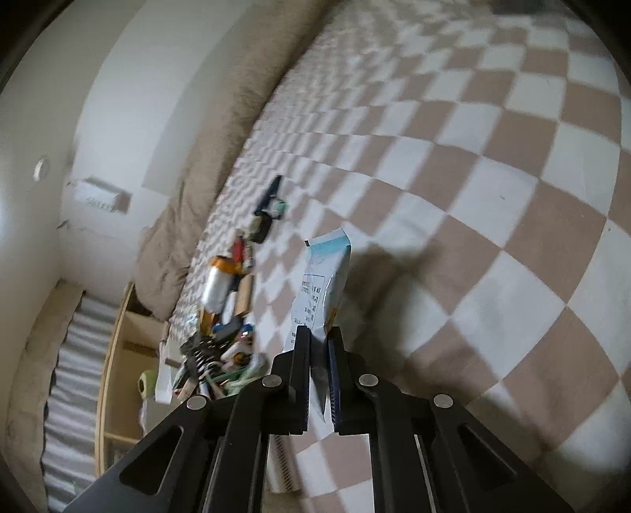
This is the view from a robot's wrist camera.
How long would a straight line from pixel (361, 212) to pixel (163, 397) be (inches)? 41 in
Which is farther out, pixel (131, 372) or pixel (445, 135)? pixel (131, 372)
Do you think pixel (459, 276) or pixel (361, 212) is closer to the camera? pixel (459, 276)
Calculate the distance from pixel (445, 135) to pixel (357, 208). [inches] 3 in
What's the distance from my viewpoint to pixel (297, 280) (inches)? 9 in
Please determine whether pixel (357, 208) is closer to the camera than pixel (163, 397). yep
Not the pixel distance, the real one: how far is pixel (459, 276) from pixel (297, 280) (inches)? 6 in
